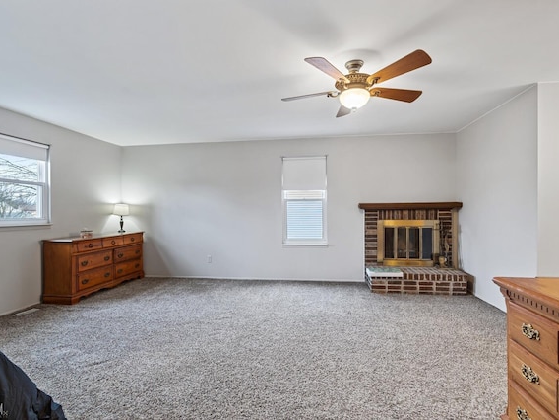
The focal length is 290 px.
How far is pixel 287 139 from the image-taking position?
17.0 feet

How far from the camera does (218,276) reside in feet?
17.6

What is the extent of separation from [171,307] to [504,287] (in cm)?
359

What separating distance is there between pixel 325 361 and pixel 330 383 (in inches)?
11.8

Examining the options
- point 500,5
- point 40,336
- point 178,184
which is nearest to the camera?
point 500,5

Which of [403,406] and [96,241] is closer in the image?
[403,406]

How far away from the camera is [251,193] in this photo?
5.29 m

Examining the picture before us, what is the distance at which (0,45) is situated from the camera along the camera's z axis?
2283 millimetres

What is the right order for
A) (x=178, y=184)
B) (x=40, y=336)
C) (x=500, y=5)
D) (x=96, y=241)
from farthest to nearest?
(x=178, y=184)
(x=96, y=241)
(x=40, y=336)
(x=500, y=5)

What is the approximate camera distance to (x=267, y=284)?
16.1 ft

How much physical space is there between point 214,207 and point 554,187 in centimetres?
468

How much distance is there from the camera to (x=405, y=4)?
1758mm

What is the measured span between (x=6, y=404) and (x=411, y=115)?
446 centimetres

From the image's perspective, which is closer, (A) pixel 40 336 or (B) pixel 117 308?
(A) pixel 40 336

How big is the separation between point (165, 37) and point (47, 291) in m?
3.83

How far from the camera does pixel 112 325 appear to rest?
127 inches

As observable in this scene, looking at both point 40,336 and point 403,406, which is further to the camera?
point 40,336

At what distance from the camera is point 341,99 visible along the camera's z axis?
2512 mm

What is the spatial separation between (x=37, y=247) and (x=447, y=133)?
20.7ft

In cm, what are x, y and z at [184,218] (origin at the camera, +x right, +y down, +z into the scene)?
(-174, 15, 549)

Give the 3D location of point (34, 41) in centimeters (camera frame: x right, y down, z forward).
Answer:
(-180, -123, 223)

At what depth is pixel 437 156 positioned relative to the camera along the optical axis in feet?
15.7

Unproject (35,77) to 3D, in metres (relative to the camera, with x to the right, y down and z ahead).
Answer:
(-2.26, -1.23, 2.81)
